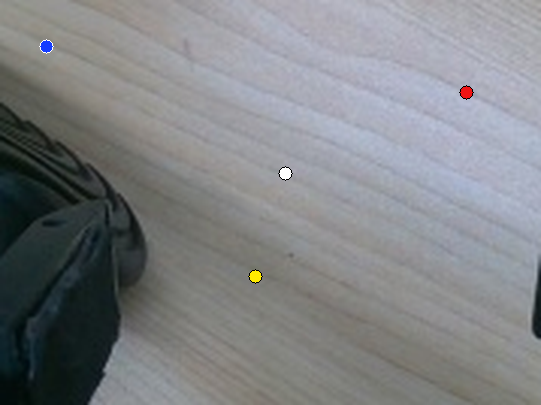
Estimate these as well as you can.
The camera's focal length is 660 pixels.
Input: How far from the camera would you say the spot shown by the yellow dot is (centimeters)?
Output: 17.2 centimeters
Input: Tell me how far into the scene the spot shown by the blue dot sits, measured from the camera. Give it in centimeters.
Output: 18.9 centimeters
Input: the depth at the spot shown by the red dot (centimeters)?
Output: 18.3 centimeters
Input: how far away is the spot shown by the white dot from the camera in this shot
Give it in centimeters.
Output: 17.9 centimeters
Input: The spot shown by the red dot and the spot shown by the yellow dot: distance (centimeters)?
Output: 7.8 centimeters
